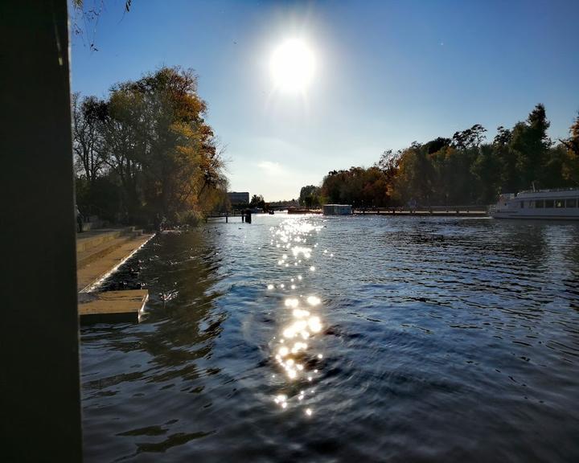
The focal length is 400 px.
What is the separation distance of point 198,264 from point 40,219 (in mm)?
14980

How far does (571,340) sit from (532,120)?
67.5 metres

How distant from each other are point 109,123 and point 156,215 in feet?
30.3

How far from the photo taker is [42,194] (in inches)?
39.1

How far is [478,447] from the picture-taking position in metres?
3.57

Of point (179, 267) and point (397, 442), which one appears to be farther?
point (179, 267)

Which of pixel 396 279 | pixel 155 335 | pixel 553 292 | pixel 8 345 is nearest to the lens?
pixel 8 345

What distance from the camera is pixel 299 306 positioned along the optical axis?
8.71 metres

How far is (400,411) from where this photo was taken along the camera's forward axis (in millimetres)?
4188

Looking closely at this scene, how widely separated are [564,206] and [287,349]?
5254cm

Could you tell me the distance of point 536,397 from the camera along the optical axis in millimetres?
4531

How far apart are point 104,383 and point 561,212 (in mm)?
54502

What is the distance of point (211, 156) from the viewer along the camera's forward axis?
47.2m

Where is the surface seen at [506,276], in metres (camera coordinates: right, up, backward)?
(6.67, -1.40, -12.21)

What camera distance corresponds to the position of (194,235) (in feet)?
103

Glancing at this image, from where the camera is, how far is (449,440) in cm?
367

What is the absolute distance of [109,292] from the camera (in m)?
9.18

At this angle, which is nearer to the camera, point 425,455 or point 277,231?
point 425,455

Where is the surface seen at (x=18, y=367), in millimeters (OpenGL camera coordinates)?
(-688, -345, -1006)

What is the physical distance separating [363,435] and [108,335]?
4620 mm

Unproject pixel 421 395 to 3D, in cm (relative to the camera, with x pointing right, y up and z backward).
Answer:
(152, -188, -457)

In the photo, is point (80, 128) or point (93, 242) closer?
point (93, 242)

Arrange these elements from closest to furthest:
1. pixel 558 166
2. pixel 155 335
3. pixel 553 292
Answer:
pixel 155 335, pixel 553 292, pixel 558 166
